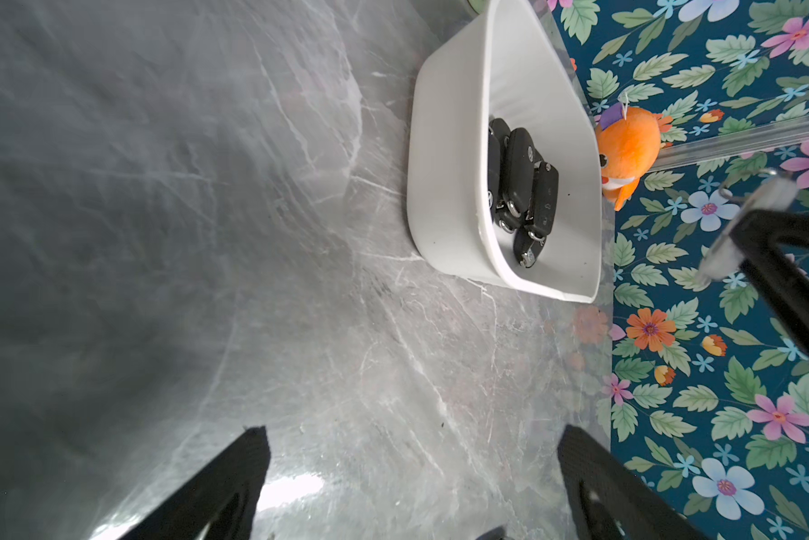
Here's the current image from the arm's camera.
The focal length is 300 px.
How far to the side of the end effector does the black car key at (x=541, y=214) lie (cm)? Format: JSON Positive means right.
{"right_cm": 11.3}

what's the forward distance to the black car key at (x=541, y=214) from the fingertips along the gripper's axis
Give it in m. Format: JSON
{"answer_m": 0.212}

